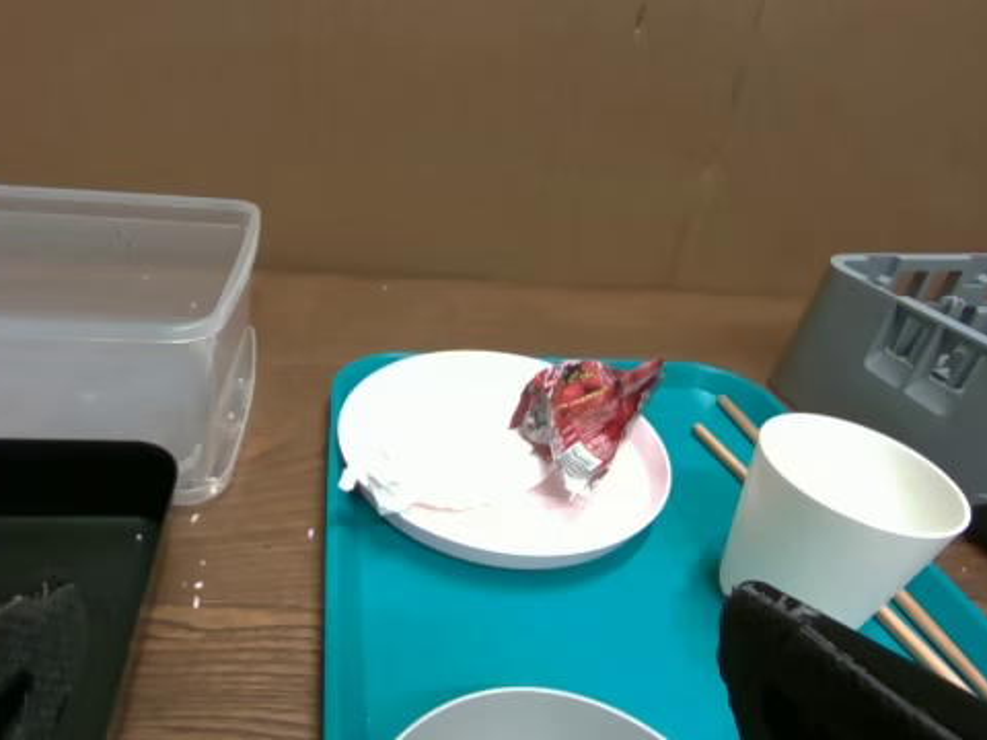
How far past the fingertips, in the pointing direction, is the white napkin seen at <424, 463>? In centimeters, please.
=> 25.1 cm.
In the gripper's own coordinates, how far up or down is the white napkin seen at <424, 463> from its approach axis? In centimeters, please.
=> Down 14.3 cm.
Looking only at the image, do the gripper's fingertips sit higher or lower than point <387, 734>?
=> Higher.
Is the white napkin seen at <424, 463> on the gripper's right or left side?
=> Right.
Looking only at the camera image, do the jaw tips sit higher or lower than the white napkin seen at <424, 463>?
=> Lower.
